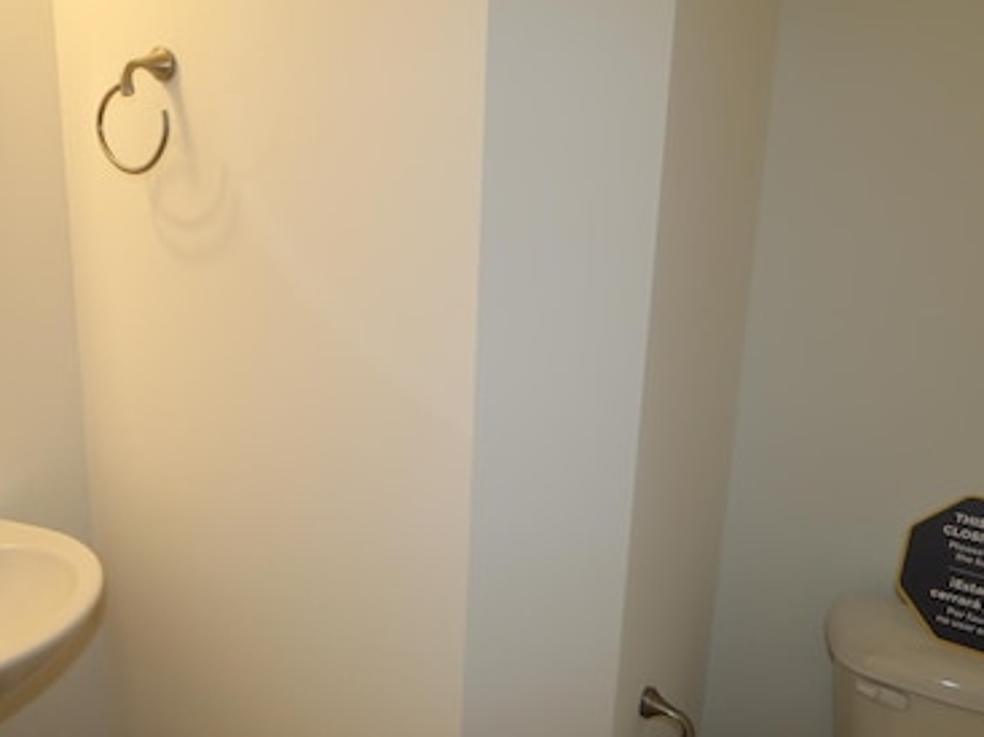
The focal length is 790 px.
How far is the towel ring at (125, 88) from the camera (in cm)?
121.2
